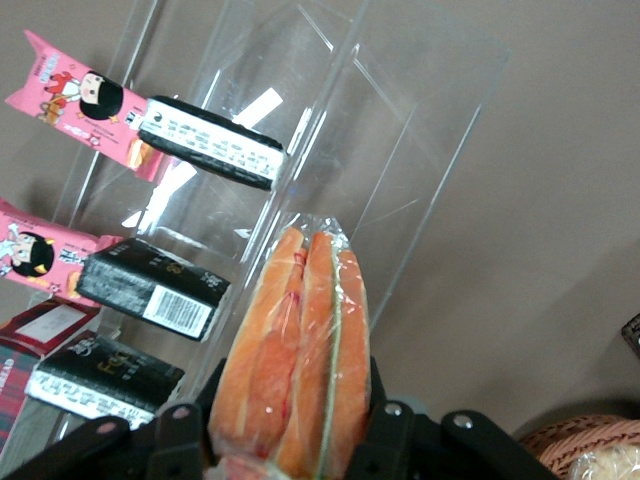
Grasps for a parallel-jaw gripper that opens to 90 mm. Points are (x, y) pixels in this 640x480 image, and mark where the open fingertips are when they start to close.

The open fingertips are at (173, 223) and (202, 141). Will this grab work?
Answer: No

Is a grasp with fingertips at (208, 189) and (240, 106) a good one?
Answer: Yes

